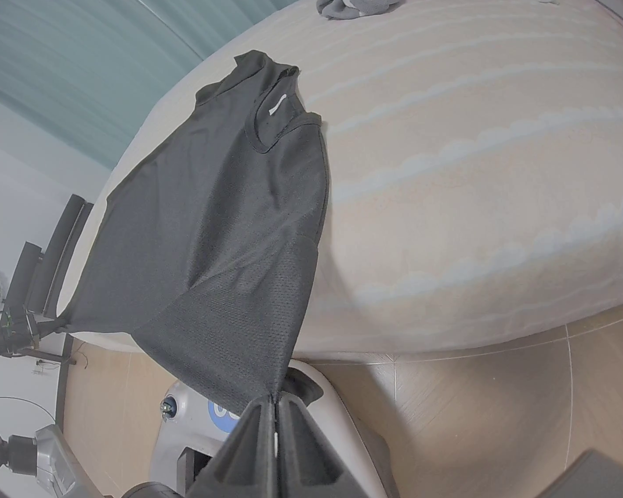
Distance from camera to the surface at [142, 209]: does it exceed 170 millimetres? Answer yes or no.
yes

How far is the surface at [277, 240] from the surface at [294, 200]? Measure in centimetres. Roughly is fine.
Around 4 centimetres.

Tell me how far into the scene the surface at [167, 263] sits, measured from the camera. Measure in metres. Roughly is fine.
Approximately 0.23 metres.

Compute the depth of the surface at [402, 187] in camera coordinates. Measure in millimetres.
144 millimetres or so.

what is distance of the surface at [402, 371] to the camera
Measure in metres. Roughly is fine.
Its depth is about 0.43 metres.

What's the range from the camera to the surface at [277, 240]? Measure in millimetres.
Maybe 157 millimetres.

